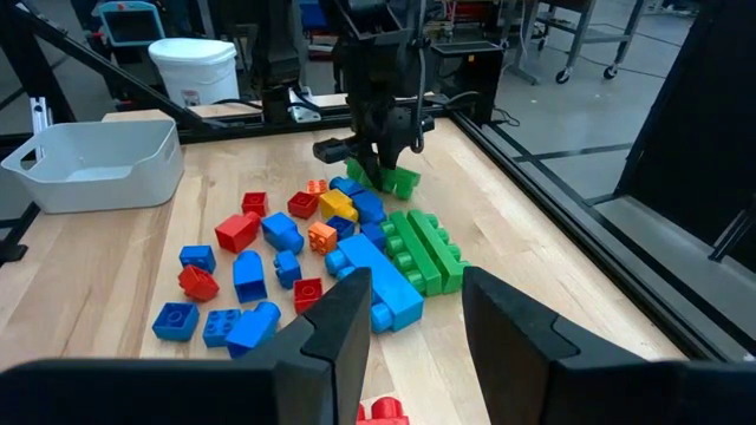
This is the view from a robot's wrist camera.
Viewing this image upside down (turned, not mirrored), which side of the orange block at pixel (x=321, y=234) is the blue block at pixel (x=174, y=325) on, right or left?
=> Right
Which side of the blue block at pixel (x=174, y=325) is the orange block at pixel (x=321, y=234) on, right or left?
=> Right
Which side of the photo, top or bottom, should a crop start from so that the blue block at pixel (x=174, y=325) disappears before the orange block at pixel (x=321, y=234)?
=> Bottom
